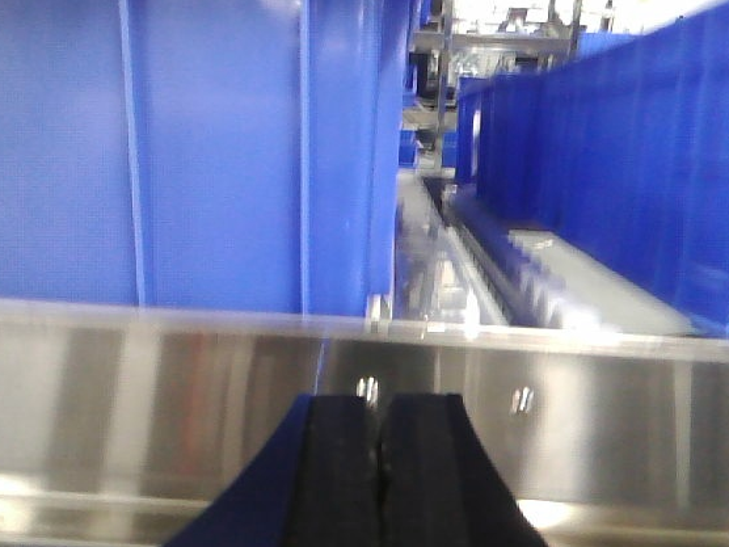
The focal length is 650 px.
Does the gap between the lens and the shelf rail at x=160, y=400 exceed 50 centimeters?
No
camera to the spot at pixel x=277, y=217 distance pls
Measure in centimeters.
Roughly 26 centimeters
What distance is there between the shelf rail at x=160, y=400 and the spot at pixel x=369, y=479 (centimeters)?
Roughly 17 centimeters
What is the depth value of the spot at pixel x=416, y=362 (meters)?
Roughly 0.26 meters
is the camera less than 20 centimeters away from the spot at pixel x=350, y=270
No
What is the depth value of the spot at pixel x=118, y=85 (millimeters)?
Roughly 242 millimeters
